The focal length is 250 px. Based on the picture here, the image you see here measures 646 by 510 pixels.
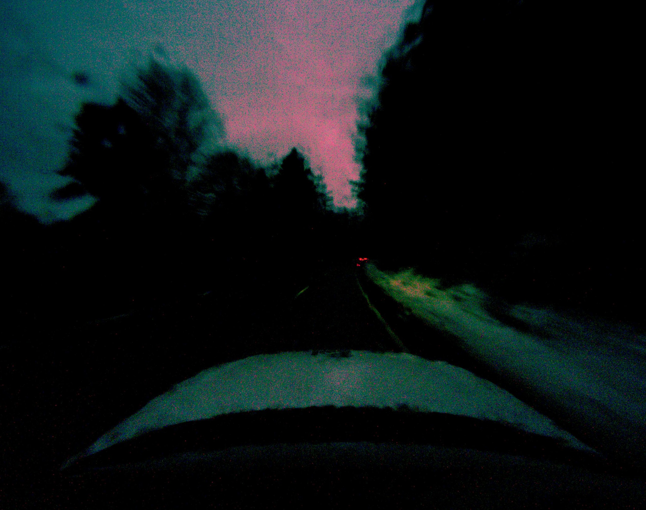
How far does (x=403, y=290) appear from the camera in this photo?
10853 millimetres

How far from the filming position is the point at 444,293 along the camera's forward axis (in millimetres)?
8329

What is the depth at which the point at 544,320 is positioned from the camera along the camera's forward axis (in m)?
4.29

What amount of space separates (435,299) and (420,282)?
286 centimetres

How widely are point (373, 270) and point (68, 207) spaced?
3705 centimetres

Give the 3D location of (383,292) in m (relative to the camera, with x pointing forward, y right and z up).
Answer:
(10.18, 2.49, -1.50)

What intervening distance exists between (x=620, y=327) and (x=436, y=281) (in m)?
6.68

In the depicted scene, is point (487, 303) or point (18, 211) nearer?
point (487, 303)

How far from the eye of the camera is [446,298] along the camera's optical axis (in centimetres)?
790

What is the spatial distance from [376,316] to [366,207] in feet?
74.3

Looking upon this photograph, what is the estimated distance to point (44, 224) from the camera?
810 inches

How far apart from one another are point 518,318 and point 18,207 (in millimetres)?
32385

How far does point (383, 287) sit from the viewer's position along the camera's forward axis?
1106 centimetres

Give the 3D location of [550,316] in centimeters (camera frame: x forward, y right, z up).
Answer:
(422, 395, -105)

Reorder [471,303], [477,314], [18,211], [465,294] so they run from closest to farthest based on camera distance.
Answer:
[477,314], [471,303], [465,294], [18,211]

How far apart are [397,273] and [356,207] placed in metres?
24.5

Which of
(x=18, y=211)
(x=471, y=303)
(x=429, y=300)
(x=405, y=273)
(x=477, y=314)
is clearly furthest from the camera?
(x=18, y=211)

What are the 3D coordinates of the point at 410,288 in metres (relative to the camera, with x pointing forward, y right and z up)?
(10.86, 3.87, -1.46)

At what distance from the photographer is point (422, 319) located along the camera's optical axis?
220 inches

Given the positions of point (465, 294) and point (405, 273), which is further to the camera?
point (405, 273)

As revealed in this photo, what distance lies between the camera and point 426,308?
22.2 feet

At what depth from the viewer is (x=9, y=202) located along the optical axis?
63.0 feet

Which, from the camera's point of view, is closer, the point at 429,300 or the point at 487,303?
the point at 487,303
